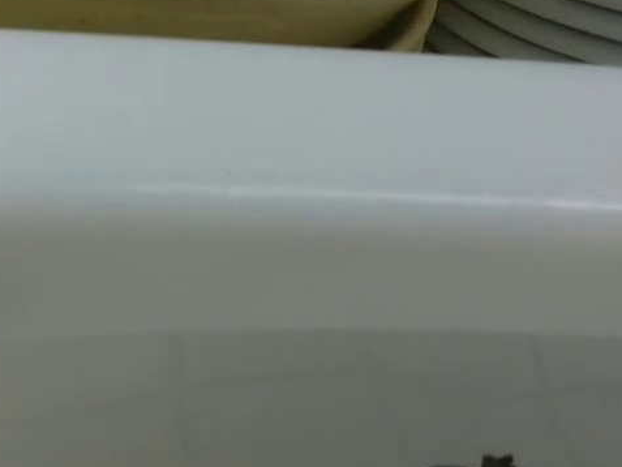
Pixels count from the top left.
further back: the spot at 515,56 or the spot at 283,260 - the spot at 515,56
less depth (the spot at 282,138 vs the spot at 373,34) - the spot at 282,138
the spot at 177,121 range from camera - 10.5 cm
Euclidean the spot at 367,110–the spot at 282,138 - 1.1 cm
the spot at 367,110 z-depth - 11.5 cm
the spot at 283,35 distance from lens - 18.8 cm
